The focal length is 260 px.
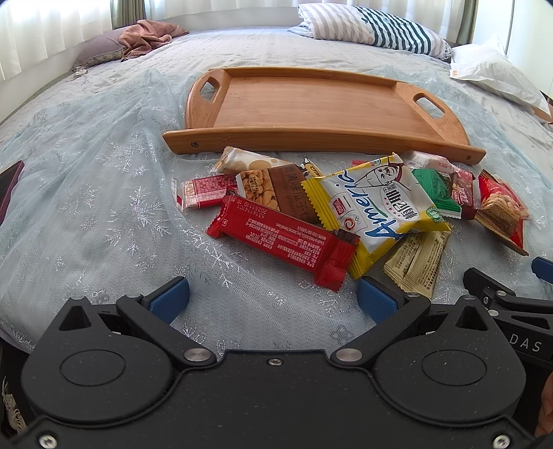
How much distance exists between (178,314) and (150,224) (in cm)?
7.6

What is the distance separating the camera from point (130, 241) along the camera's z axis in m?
0.16

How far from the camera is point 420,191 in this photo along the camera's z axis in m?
0.16

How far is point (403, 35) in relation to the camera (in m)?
1.00

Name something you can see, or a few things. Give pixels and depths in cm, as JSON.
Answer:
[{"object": "beige packet", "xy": [420, 259], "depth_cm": 15.1}, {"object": "long red bar", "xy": [283, 238], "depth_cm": 15.3}, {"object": "pale blue snowflake cover", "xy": [104, 207], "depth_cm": 18.6}, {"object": "green packet", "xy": [437, 192], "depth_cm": 17.7}, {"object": "empty wooden tray", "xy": [311, 100], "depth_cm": 32.9}, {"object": "yellow-and-white bag", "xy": [377, 204], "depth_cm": 16.1}]

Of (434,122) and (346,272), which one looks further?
(434,122)

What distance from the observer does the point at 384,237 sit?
14.6cm

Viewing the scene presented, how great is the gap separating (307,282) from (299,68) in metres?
0.40

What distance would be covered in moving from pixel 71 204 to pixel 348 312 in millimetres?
248

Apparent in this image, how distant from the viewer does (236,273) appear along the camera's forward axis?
14.4 cm

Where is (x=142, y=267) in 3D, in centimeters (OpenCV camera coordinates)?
(-8.8, 3.1, 15.0)

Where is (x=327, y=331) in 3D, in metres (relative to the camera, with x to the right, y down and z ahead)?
(0.027, 0.060, 0.128)

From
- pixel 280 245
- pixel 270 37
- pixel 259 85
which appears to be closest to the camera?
pixel 280 245

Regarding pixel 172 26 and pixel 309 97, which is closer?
pixel 309 97

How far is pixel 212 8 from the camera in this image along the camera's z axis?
1.19m

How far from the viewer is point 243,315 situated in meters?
0.13

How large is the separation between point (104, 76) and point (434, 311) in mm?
908

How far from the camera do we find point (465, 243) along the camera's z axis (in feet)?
0.56
